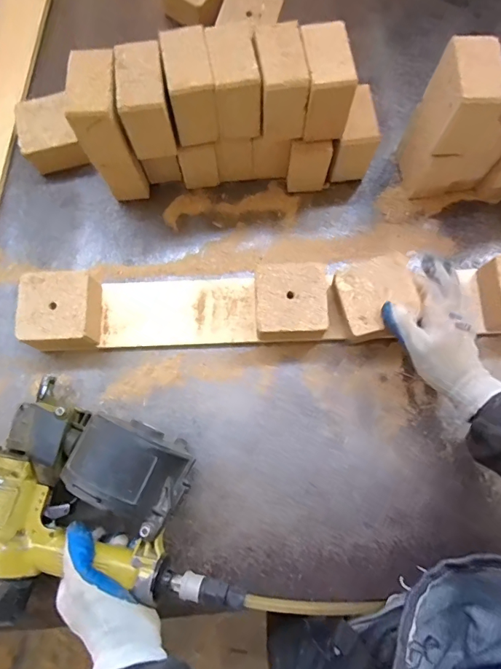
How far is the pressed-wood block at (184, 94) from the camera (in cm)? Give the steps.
Opposite edges: (179, 28), (202, 145)
Physical size ~ 14.3 cm
Size in the image = sqrt((202 - 179)**2 + (145 - 28)**2) = 119 px
Focal length ~ 420 px
Depth = focal length * physical size / size in the image = 420 * 14.3 / 119 = 50.5 cm
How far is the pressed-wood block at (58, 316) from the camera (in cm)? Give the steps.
Opposite edges: (15, 311), (102, 311)
Physical size ~ 11.6 cm
Size in the image = 102 - 15 = 87 px
Depth = focal length * physical size / size in the image = 420 * 11.6 / 87 = 56.0 cm
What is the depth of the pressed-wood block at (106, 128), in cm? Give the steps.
Opposite edges: (80, 50), (121, 201)
Physical size ~ 20.3 cm
Size in the image = sqrt((121 - 80)**2 + (201 - 50)**2) = 156 px
Depth = focal length * physical size / size in the image = 420 * 20.3 / 156 = 54.7 cm
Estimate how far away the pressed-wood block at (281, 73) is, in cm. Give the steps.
Opposite edges: (278, 23), (288, 140)
Physical size ~ 14.1 cm
Size in the image = sqrt((288 - 278)**2 + (140 - 23)**2) = 117 px
Depth = focal length * physical size / size in the image = 420 * 14.1 / 117 = 50.6 cm
